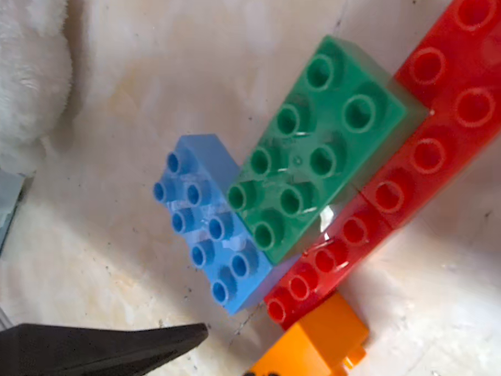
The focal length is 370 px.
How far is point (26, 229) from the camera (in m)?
0.395
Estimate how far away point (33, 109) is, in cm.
25.7
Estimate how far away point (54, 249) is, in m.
0.351
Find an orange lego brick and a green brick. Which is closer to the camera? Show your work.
Orange lego brick: at (318, 349), depth ≈ 12.8 cm
Green brick: at (347, 118), depth ≈ 9.9 cm
Comparison: 9.9 < 12.8
Closer: green brick
